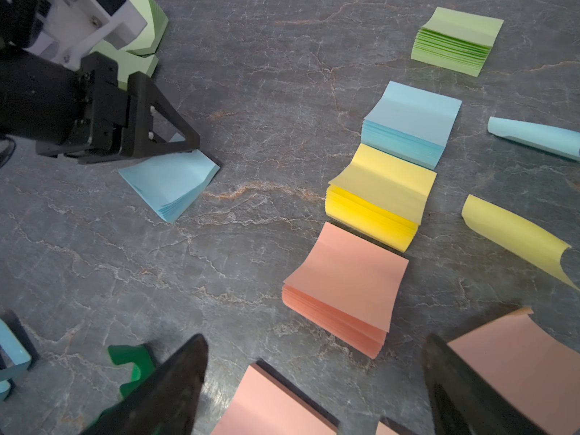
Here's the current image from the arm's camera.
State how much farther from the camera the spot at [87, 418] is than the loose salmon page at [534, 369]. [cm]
approx. 6.9 cm
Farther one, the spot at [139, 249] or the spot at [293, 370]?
the spot at [139, 249]
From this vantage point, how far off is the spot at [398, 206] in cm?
approx. 18.9 cm
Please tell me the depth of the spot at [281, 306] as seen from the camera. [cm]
approx. 21.4 cm
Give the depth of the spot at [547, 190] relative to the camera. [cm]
approx. 19.2 cm
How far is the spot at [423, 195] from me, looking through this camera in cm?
approx. 20.6 cm
